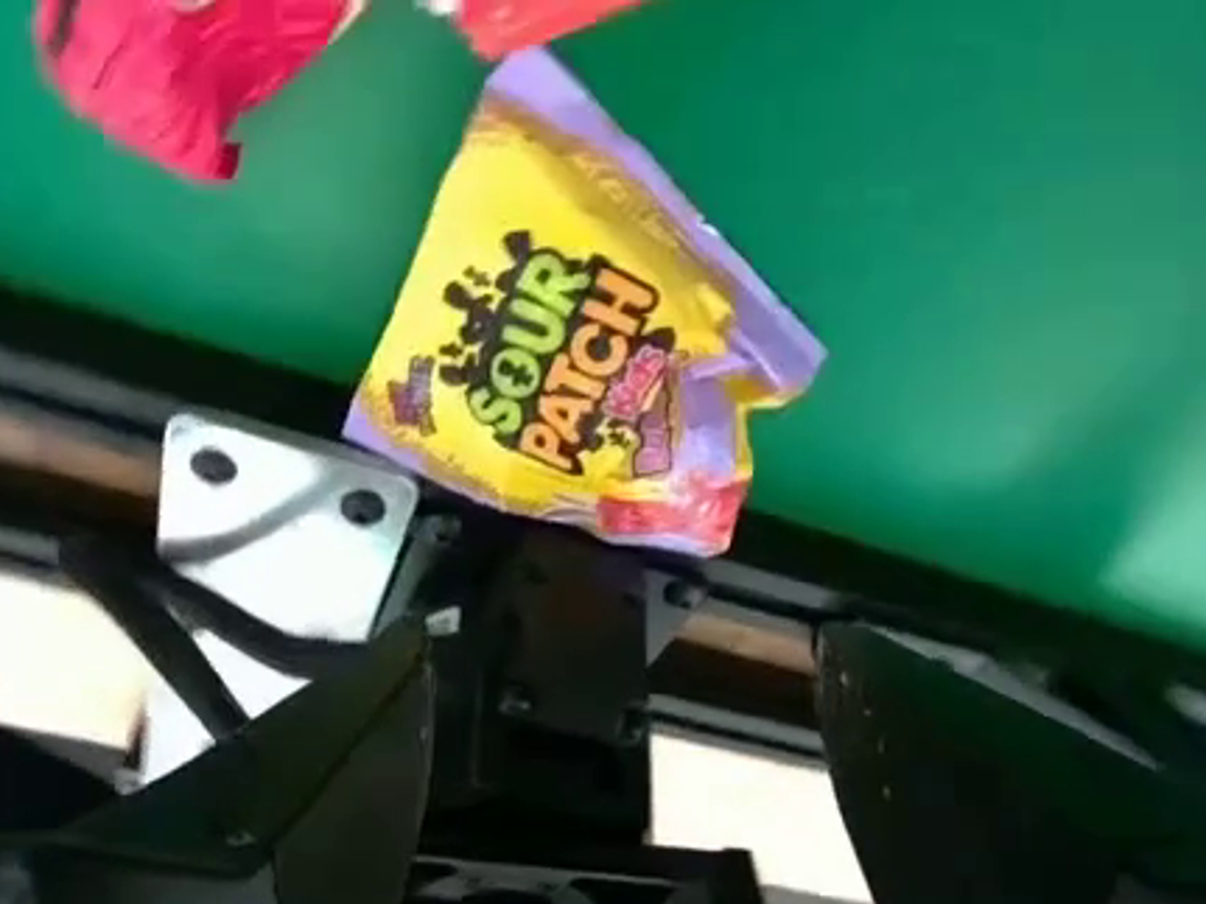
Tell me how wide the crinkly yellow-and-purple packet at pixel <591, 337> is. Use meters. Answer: 0.072m
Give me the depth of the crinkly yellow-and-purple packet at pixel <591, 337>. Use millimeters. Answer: 150mm
